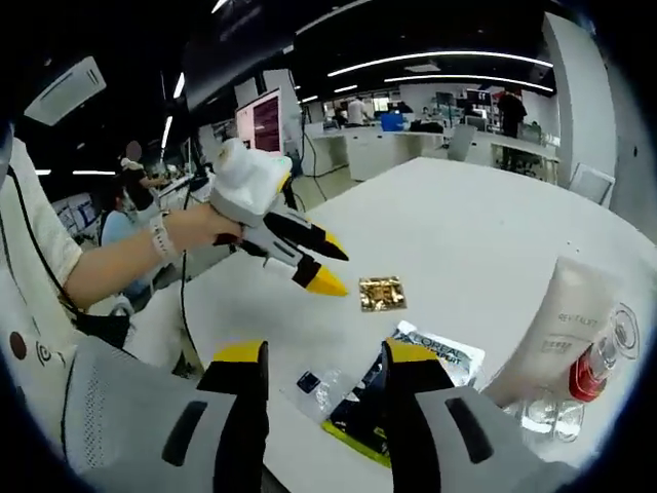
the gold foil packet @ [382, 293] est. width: 6.2cm.
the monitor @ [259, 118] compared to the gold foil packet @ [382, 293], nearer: The gold foil packet.
